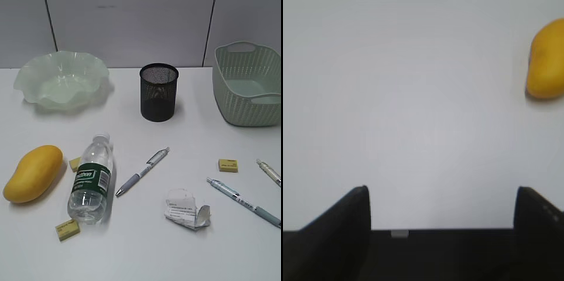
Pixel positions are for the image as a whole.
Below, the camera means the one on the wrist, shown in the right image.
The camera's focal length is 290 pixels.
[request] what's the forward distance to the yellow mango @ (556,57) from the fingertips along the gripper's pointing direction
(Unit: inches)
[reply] 9.5 inches.
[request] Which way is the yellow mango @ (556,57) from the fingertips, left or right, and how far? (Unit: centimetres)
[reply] Right: 13.6 centimetres.
